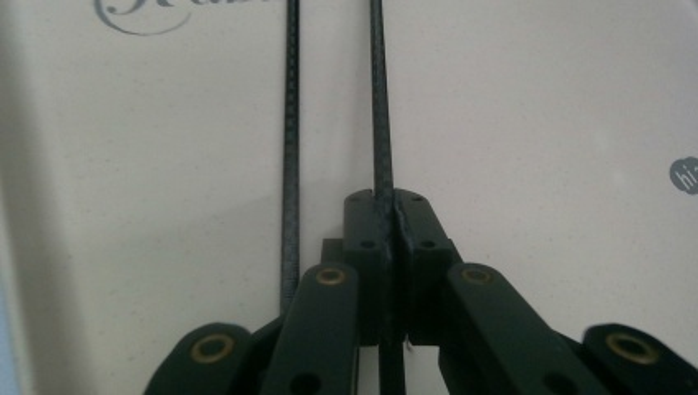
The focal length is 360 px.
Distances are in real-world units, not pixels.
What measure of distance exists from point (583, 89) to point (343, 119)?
12.9 cm

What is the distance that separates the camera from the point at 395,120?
0.136 m

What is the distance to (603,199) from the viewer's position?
0.156m

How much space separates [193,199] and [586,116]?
177 mm

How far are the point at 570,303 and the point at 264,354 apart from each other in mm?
122

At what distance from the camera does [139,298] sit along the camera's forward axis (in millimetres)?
94

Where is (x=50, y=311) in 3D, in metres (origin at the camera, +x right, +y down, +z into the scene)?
(-0.074, 0.028, 0.088)

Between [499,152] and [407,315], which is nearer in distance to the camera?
[407,315]

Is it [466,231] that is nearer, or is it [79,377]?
[79,377]

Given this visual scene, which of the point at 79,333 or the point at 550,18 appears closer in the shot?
the point at 79,333

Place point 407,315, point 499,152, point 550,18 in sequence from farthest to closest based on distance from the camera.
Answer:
point 550,18, point 499,152, point 407,315

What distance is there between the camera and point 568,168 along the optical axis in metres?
0.155

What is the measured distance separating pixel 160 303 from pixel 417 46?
135mm

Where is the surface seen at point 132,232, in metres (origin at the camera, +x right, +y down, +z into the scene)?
(-0.060, 0.010, 0.098)

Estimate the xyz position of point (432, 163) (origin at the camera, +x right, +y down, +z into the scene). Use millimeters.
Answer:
(31, -13, 135)

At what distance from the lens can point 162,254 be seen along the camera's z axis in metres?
0.099

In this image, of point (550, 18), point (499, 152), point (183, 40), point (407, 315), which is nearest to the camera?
point (407, 315)

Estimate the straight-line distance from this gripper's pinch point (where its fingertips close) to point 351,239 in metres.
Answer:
0.036

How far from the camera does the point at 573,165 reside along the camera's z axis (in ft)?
0.515

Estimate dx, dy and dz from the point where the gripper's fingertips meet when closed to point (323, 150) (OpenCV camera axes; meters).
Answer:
(-0.018, -0.024, 0.010)

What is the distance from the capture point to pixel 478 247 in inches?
5.10

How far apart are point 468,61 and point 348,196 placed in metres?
0.091

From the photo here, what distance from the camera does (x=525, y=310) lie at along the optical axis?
6.1 cm

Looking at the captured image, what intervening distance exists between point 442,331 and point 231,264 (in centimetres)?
6.1

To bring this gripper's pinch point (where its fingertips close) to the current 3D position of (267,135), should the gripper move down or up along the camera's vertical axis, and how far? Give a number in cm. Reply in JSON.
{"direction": "up", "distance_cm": 2.8}

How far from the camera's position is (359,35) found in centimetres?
14.5

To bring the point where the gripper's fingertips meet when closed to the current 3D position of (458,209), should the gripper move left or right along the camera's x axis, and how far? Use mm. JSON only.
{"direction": "right", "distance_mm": 31}
